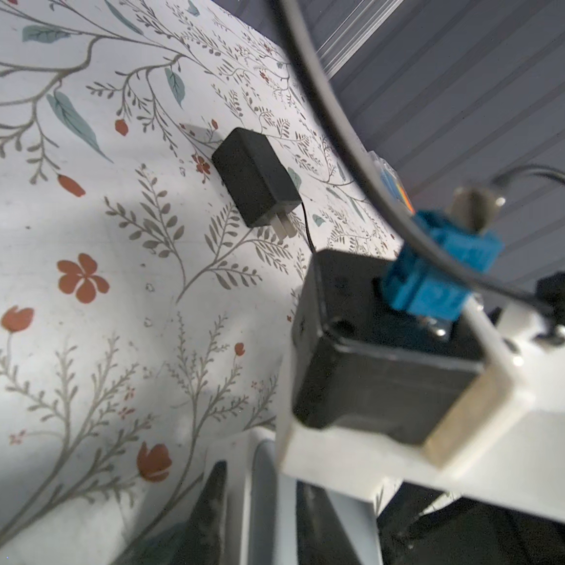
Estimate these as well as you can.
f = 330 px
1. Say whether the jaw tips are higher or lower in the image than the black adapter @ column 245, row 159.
The jaw tips are lower in the image.
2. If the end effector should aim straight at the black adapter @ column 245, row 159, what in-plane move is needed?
Move the gripper 0.008 m to the left and 0.066 m up.
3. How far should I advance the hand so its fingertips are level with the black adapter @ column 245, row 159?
0.142 m.
